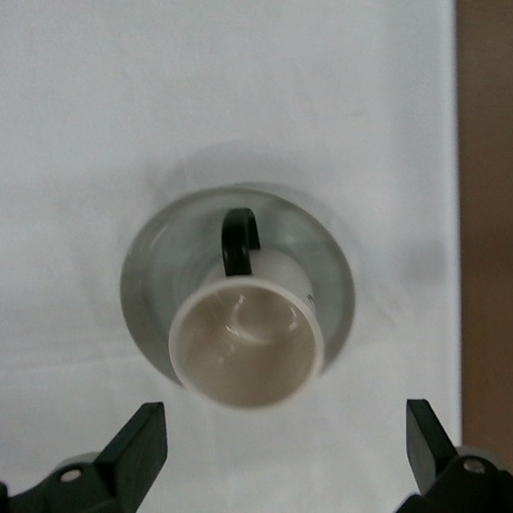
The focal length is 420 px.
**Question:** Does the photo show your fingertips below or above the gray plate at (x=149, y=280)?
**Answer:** In the photo, the fingertips are below the gray plate at (x=149, y=280).

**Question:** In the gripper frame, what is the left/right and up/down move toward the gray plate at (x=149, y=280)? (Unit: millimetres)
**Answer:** About 119 millimeters to the left and 22 millimeters up.

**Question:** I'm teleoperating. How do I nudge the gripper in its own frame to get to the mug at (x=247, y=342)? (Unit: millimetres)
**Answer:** In the tool frame, the offset from the fingertips to the mug at (x=247, y=342) is 41 millimeters to the left, 28 millimeters down and 168 millimeters forward.

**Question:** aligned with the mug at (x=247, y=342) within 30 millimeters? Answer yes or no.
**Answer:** No.

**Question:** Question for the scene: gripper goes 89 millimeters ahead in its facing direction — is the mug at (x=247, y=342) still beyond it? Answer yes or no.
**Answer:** Yes.

